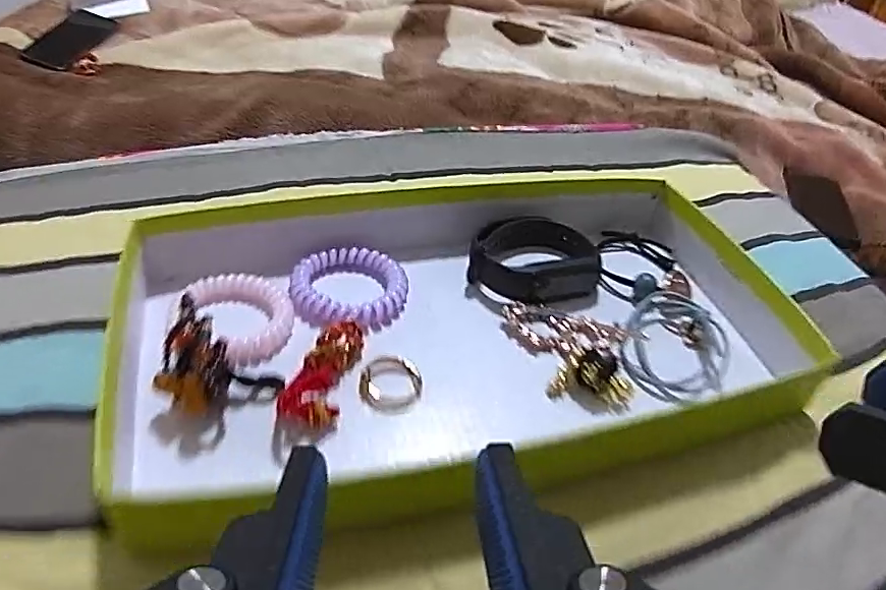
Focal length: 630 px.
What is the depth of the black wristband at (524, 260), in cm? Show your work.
True size ≈ 6.1 cm
Edges: (468, 260), (599, 260)
Size in pixels = 599 − 468 = 131 px
Depth = focal length × true size ÷ size in pixels = 630 × 6.1 ÷ 131 = 29.3 cm
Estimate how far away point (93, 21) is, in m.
0.754
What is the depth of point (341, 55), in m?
0.730
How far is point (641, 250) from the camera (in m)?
0.320
